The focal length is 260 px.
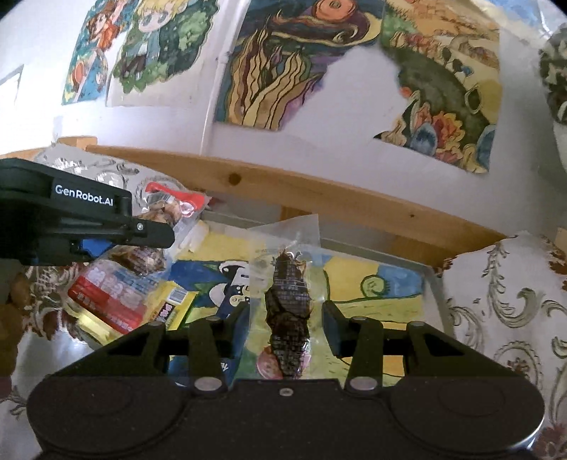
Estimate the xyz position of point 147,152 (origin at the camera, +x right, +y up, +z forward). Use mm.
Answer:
(-253, 166, 414)

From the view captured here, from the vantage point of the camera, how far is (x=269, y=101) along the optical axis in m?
0.423

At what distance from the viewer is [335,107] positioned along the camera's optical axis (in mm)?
410

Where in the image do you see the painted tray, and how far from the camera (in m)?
(390,283), 0.332 m

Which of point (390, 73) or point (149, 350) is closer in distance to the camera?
point (149, 350)

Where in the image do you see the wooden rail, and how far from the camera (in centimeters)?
(319, 191), 39.6 centimeters

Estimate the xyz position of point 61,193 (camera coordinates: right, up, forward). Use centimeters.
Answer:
(-9.5, 2.1, 8.0)

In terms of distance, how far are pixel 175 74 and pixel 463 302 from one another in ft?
2.068

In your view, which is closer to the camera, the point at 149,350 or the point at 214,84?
the point at 149,350

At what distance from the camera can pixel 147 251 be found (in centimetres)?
16.9

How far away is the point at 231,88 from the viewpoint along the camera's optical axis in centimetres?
42.2

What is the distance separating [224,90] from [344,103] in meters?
0.220

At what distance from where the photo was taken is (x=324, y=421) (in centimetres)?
4.4

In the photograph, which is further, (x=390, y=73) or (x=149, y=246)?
(x=390, y=73)

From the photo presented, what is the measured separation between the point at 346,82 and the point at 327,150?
131mm

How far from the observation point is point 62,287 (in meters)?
0.210

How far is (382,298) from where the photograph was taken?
12.33 inches

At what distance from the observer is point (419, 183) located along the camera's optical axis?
0.424m

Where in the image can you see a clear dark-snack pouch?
(287, 301)

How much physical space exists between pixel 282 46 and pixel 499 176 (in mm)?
482
